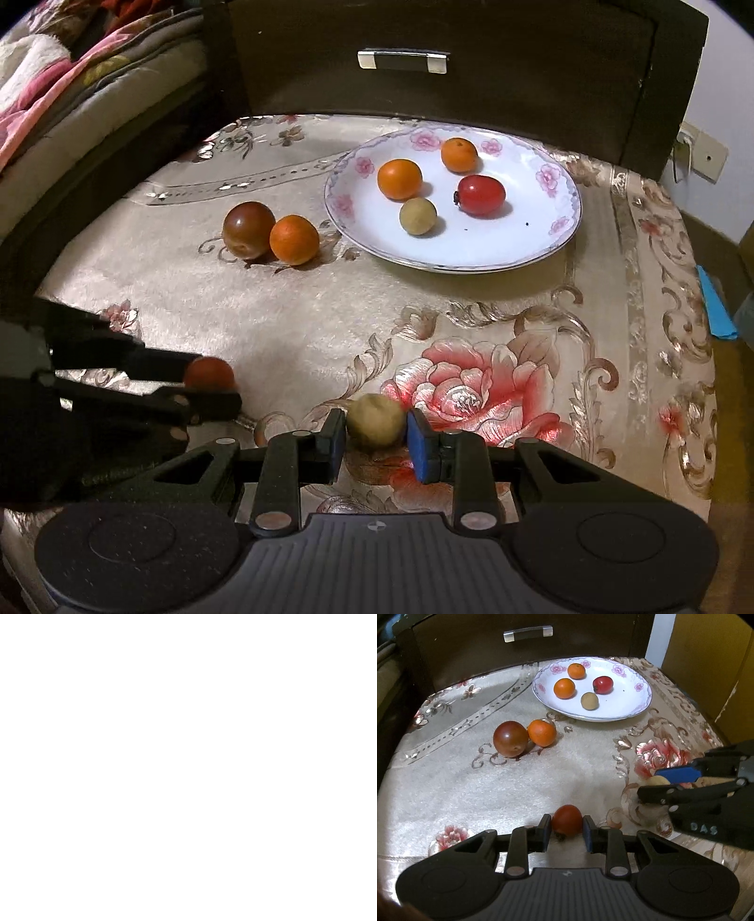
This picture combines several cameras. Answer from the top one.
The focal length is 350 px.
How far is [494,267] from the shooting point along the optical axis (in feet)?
0.565

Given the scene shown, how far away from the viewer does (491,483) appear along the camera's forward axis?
0.227 ft

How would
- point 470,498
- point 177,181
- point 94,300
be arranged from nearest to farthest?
point 470,498 < point 94,300 < point 177,181

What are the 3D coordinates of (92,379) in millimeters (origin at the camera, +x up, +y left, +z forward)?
(-35, 218, 197)

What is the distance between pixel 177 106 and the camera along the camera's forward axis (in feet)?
1.102

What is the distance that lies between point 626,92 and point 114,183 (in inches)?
21.25

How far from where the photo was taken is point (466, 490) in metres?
0.067

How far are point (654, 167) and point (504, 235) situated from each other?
0.206 meters

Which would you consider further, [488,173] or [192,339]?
[488,173]

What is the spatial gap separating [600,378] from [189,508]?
0.642ft

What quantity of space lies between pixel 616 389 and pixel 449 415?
9.8 centimetres

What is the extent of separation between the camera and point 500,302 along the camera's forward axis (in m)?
0.202

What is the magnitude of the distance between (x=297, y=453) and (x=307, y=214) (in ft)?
0.738

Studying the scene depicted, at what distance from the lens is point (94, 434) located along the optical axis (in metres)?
0.080

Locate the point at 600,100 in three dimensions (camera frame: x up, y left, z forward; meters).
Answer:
(0.210, -0.199, 0.215)

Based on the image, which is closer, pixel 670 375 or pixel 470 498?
pixel 470 498

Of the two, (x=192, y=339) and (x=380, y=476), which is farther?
(x=192, y=339)

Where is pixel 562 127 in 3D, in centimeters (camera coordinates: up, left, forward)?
(19.5, -17.4, 25.8)

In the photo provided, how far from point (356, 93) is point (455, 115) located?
11.3 centimetres

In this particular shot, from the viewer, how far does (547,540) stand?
0.045 meters

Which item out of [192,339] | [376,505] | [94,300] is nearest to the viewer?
[376,505]

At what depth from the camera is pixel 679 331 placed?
6.74 inches

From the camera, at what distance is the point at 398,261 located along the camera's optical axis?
0.186m
